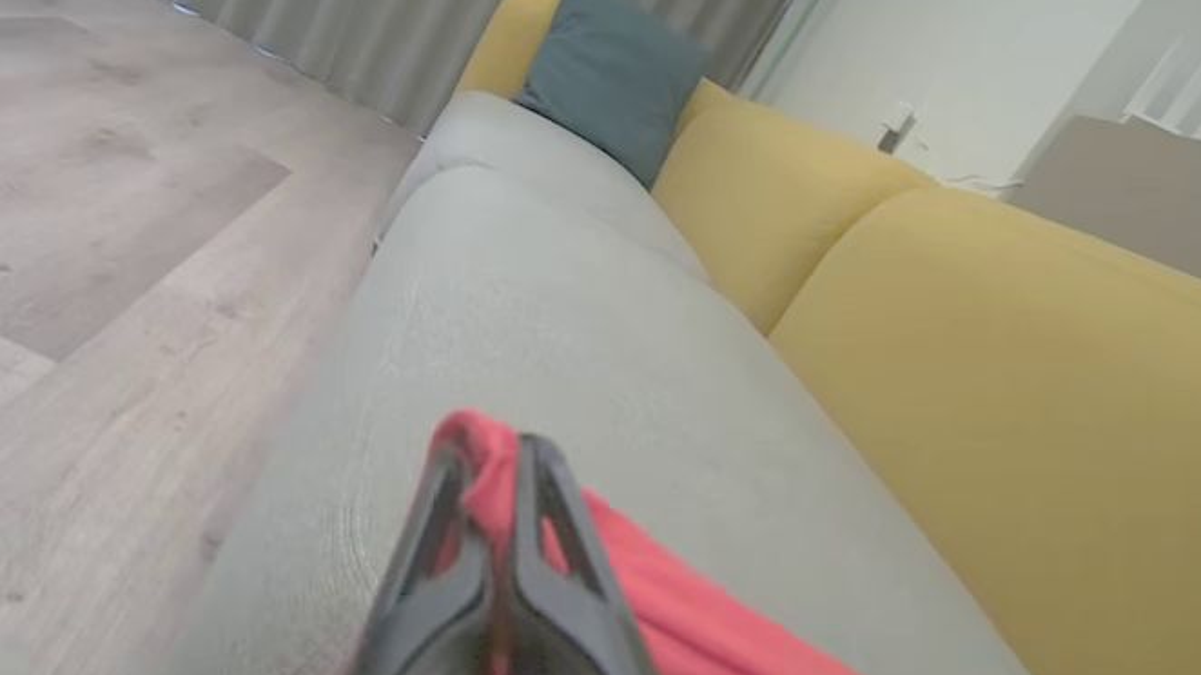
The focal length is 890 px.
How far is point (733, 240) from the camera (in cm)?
176.9
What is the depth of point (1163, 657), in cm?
61.5
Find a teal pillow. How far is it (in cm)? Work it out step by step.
Pixel: (617, 64)
Edges: (549, 34), (676, 117)
Size in pixels = sqrt((676 - 549)**2 + (117 - 34)**2) = 152 px
Physical size ~ 42.4 cm
Depth = focal length * physical size / size in pixels = 890 * 42.4 / 152 = 248.3 cm
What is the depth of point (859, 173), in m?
1.48
